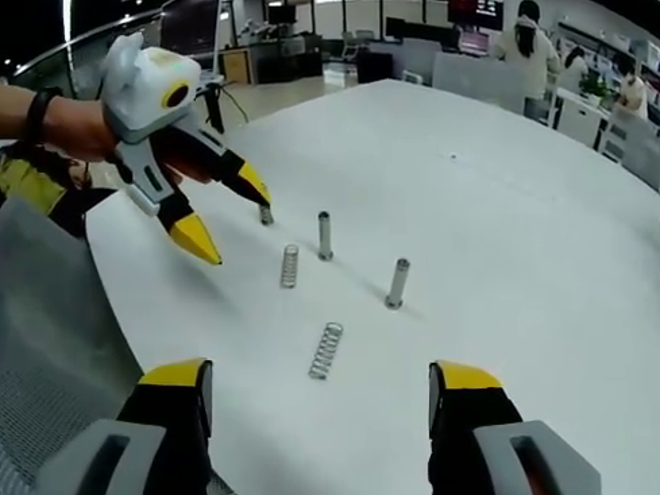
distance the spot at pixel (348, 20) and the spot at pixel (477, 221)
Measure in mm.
Approximately 5888 mm.
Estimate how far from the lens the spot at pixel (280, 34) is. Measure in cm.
I'd estimate 402.1 cm.
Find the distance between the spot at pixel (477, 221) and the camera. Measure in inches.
The camera is 14.2 in from the spot at pixel (477, 221).
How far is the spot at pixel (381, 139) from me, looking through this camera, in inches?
It's roughly 21.9 in from the lens.
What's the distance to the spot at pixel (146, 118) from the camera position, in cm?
16.6 cm or so.
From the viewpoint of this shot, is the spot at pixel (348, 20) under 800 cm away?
yes
